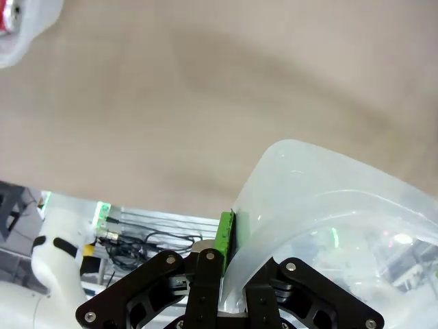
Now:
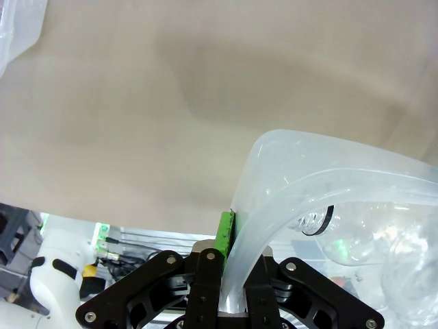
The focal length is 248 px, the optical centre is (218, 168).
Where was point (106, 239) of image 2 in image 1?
[106, 219]
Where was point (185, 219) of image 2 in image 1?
[189, 202]
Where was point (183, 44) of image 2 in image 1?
[202, 35]
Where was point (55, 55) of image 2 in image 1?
[72, 36]
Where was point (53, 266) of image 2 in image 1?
[54, 245]
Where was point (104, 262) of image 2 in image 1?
[102, 241]
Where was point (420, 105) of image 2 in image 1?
[420, 110]
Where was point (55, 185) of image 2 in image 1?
[62, 164]
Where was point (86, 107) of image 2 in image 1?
[101, 89]
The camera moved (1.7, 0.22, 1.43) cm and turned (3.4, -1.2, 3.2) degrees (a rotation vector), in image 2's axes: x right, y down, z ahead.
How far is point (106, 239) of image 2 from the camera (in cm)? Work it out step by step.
Same point in image 1: (106, 219)
Lens distortion: too large to triangulate
Depth by eye ≈ 55.6 cm
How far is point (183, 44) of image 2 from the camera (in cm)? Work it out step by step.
Same point in image 1: (202, 35)
Lens distortion: too large to triangulate
Depth by eye ≈ 23.8 cm
